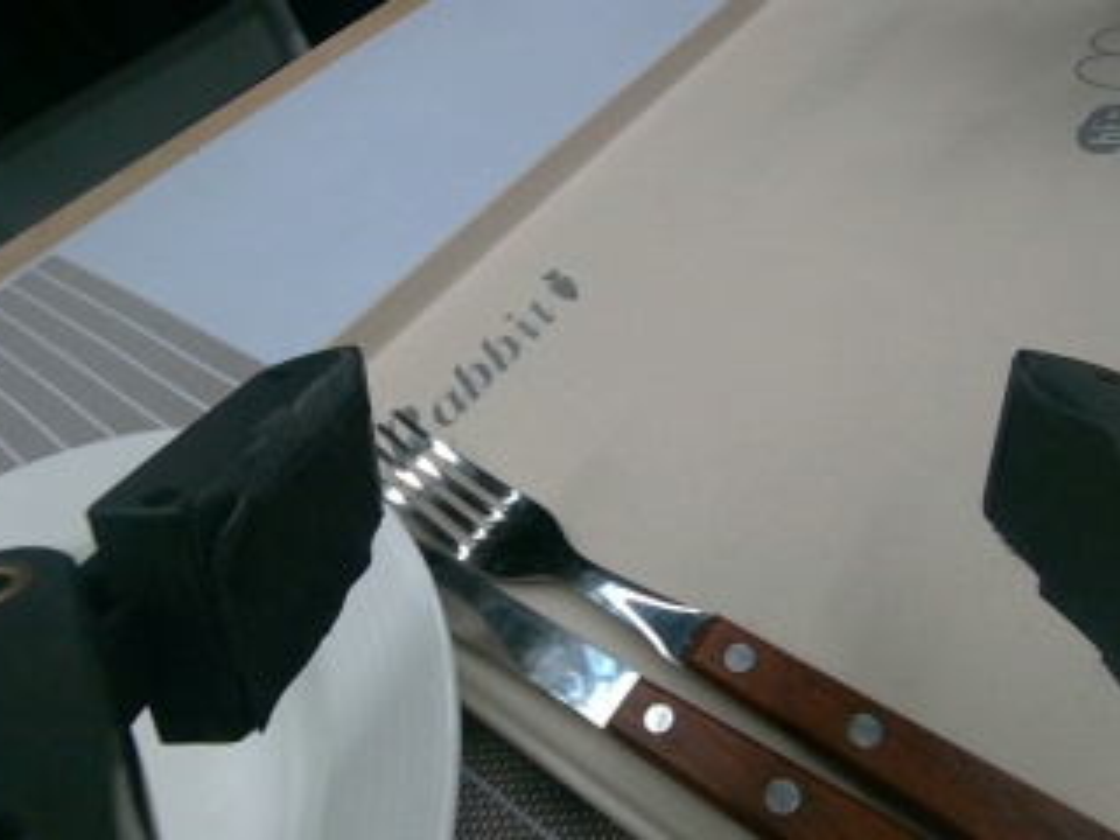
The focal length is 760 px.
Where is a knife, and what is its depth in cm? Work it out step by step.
Pixel: (761, 789)
Endpoints: (636, 749), (668, 695)
Apparent span = sqrt((668 - 636)**2 + (749 - 695)**2) = 63 px
Real span ~ 1.2 cm
Depth = focal length * real span / apparent span = 760 * 1.2 / 63 = 14.5 cm
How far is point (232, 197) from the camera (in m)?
0.366
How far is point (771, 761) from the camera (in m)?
0.137
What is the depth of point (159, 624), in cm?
6.6
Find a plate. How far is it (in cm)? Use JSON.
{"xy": [348, 771], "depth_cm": 13.6}
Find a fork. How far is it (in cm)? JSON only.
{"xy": [470, 516], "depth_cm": 19.9}
